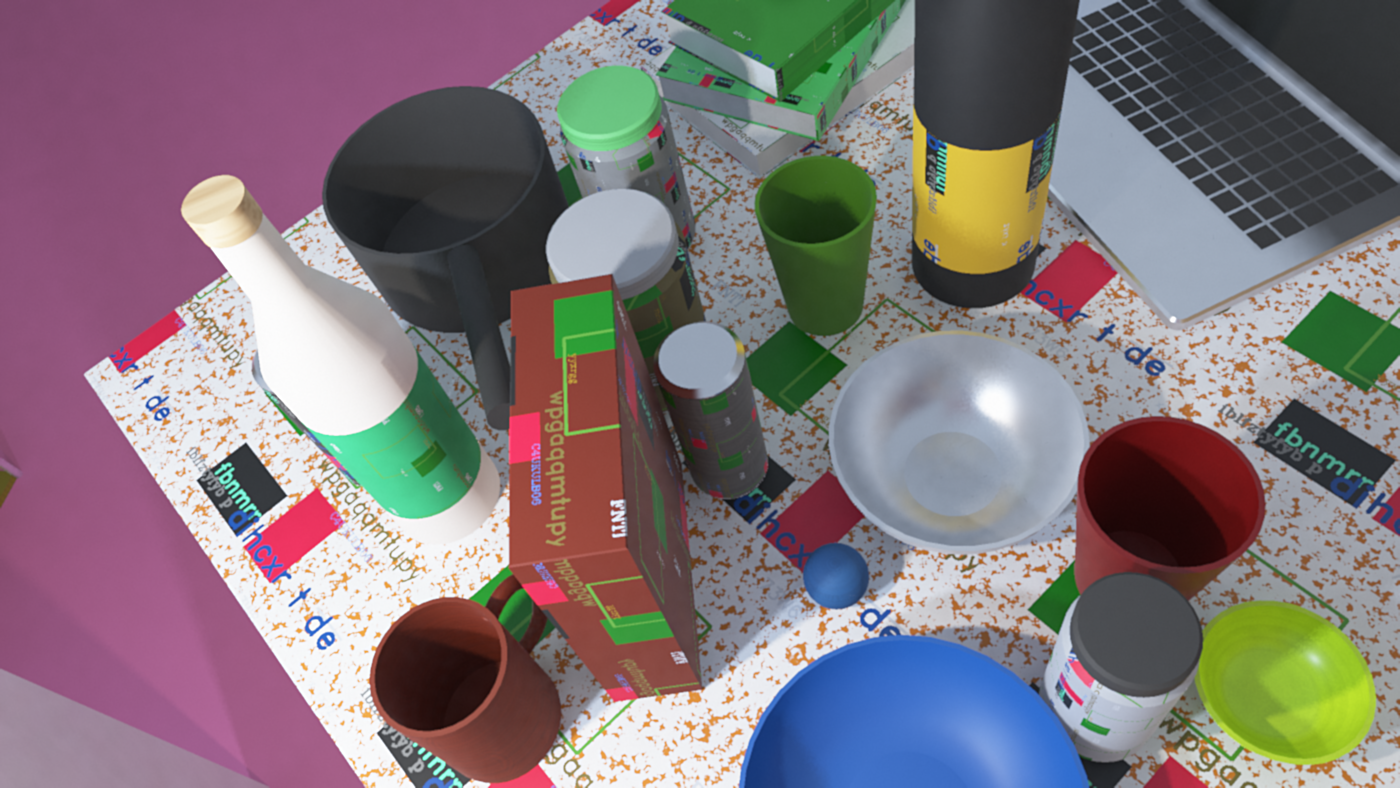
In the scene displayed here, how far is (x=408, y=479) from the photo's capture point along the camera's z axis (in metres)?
0.64

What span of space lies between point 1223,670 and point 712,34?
56.6 cm

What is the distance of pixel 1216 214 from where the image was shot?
0.74 metres

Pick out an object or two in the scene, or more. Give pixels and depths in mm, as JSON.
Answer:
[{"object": "bottle", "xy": [351, 374], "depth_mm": 559}]

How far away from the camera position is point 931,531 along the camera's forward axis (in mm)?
654

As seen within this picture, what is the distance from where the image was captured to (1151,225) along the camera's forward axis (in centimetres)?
74.8

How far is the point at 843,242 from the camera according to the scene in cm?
65.8

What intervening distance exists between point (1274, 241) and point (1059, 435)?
22.7 centimetres

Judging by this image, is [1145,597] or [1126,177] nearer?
[1145,597]

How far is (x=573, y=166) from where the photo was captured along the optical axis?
736mm

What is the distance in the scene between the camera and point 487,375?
0.63 metres

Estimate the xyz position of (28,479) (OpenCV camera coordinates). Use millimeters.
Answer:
(-1108, 141, 1745)

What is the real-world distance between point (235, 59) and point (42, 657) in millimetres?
1313

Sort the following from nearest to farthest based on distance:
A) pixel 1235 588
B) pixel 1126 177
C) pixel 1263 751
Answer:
1. pixel 1263 751
2. pixel 1235 588
3. pixel 1126 177

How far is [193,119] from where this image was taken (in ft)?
7.16

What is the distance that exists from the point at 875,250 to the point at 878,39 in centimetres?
19.8

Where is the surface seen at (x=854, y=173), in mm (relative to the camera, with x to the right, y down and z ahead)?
(101, -144, 690)

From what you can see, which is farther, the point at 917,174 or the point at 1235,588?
the point at 917,174
